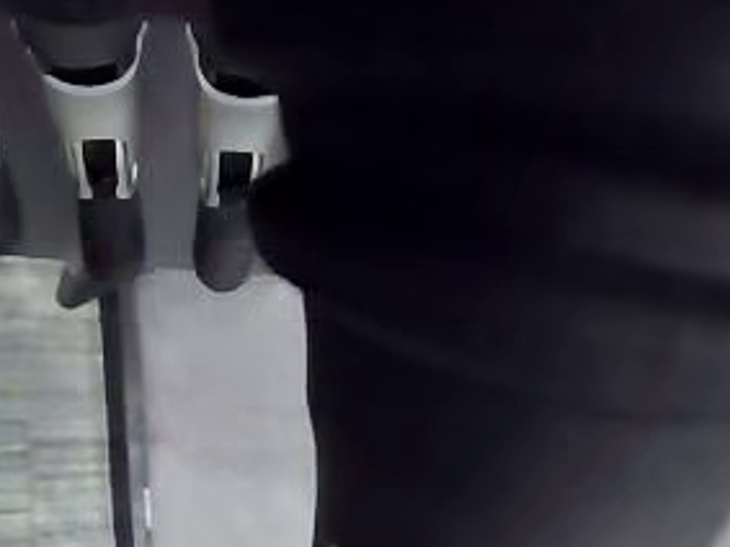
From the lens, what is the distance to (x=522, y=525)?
0.063m

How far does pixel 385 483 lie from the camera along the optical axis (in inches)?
2.60

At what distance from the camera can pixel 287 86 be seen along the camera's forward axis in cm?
6.9

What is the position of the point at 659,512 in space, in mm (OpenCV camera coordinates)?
(24, 19, 65)

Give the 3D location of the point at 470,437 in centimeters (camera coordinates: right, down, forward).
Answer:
(0.8, 1.3, 6.1)

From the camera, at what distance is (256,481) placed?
49.4 cm

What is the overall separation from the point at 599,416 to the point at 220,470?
506mm

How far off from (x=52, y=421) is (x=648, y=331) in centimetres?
68.8

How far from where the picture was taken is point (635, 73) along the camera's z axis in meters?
0.042

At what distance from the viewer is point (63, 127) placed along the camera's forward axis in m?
0.145

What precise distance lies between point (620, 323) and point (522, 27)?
0.062ft

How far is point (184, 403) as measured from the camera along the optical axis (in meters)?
0.581

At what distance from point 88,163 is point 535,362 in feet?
0.406

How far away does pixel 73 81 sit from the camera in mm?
123

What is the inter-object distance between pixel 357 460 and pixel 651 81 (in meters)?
0.038

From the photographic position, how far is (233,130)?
0.130 m

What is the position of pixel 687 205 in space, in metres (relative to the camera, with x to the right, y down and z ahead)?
(0.017, -0.003, 0.045)
